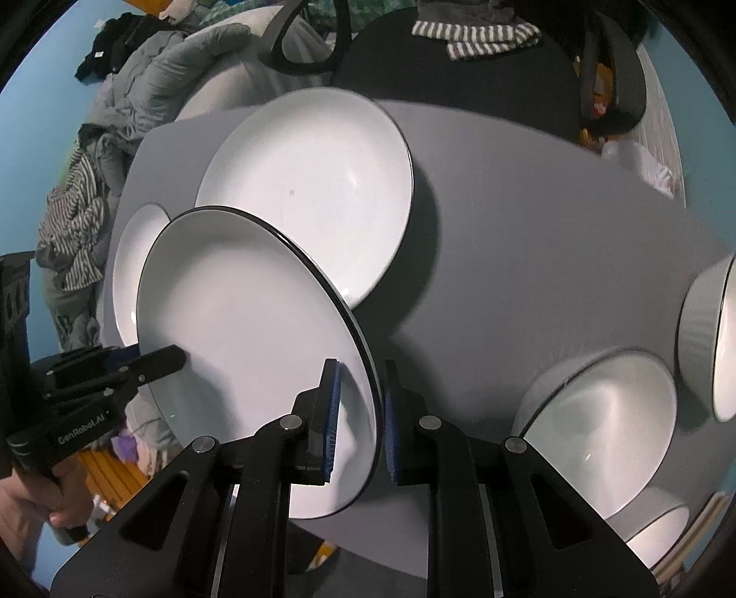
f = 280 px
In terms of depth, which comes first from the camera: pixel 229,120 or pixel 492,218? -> Pixel 492,218.
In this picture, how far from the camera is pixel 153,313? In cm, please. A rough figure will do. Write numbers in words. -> Fourteen centimetres.
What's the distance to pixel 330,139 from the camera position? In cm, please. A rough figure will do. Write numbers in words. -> Sixteen centimetres.
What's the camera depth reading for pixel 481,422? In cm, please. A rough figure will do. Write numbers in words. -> Sixteen centimetres.
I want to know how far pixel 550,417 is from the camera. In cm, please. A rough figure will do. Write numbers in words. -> Fourteen centimetres.
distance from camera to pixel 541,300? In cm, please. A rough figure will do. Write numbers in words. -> Fourteen centimetres.
